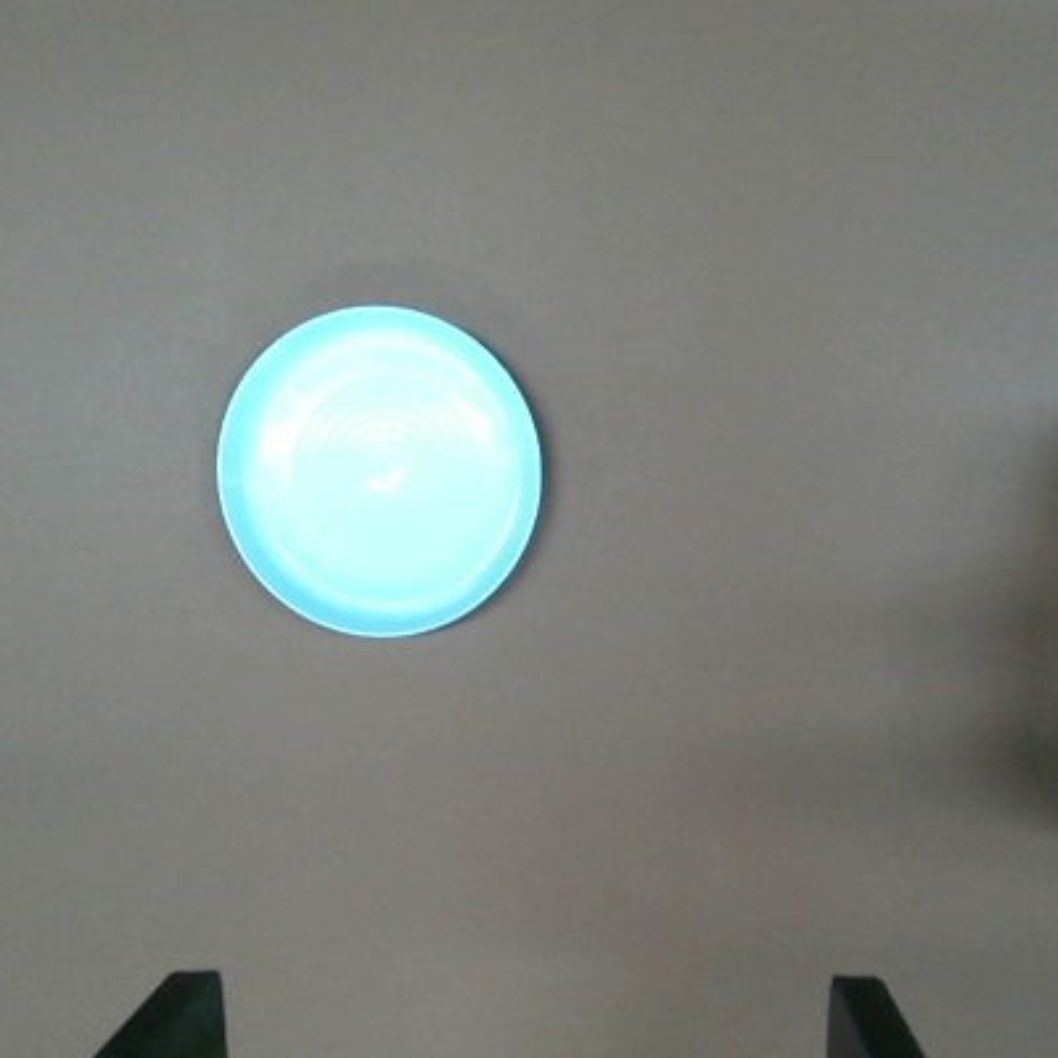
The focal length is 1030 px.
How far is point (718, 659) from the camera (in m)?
0.607
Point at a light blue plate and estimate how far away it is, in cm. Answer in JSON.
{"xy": [379, 450], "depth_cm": 58.8}
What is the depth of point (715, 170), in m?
0.566
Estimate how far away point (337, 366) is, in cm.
57.9
